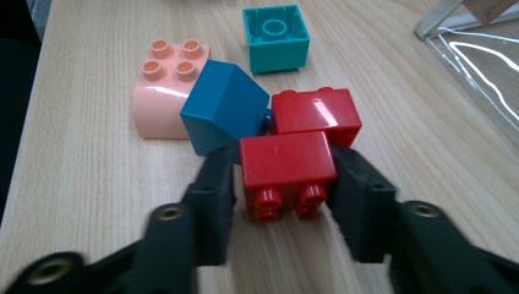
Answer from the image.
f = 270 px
Exceeds 10 mm in width: the blue block?
(1) No
(2) Yes
-> 2
Please report the distance between the lens and the red brick.
(1) 263 mm
(2) 53 mm
(3) 154 mm
(4) 90 mm
-> 4
what's the real distance the blue block located at (223, 113) to the red brick located at (288, 165)
(1) 34 mm
(2) 145 mm
(3) 89 mm
(4) 55 mm
-> 1
